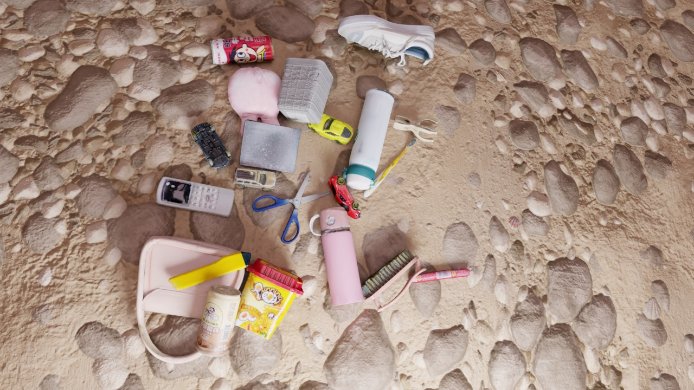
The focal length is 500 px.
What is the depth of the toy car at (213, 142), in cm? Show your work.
Edge pixels: (198, 124), (225, 166)
Real size parallel to the image plane ~ 10.4 cm
Size in the image = sqrt((225 - 198)**2 + (166 - 124)**2) = 50 px
Distance = focal length * real size / size in the image = 500 * 10.4 / 50 = 104.0 cm
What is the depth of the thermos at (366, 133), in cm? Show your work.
Edge pixels: (382, 90), (357, 190)
Real size parallel to the image plane ~ 22.8 cm
Size in the image = sqrt((382 - 357)**2 + (190 - 90)**2) = 103 px
Distance = focal length * real size / size in the image = 500 * 22.8 / 103 = 110.7 cm
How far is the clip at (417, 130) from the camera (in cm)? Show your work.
Edge pixels: (392, 126), (437, 131)
Real size parallel to the image plane ~ 10.2 cm
Size in the image = sqrt((437 - 392)**2 + (131 - 126)**2) = 45 px
Distance = focal length * real size / size in the image = 500 * 10.2 / 45 = 113.3 cm
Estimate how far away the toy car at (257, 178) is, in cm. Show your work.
Edge pixels: (234, 175), (276, 182)
Real size parallel to the image plane ~ 8.9 cm
Size in the image = sqrt((276 - 234)**2 + (182 - 175)**2) = 43 px
Distance = focal length * real size / size in the image = 500 * 8.9 / 43 = 103.5 cm
